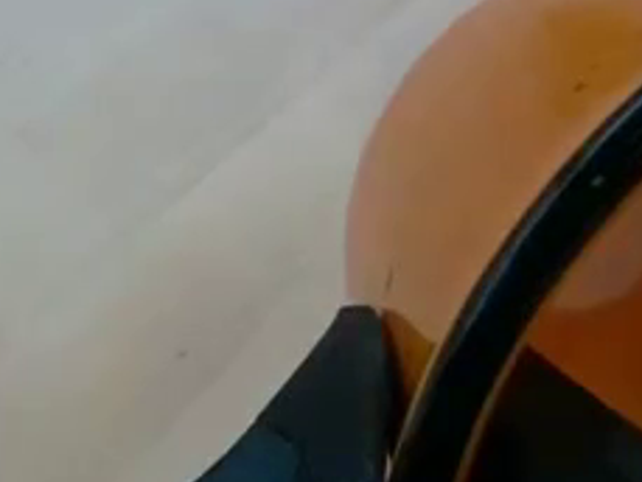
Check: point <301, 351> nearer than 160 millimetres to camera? No.
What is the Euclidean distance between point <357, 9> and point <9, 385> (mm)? 177
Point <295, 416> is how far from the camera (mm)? 76
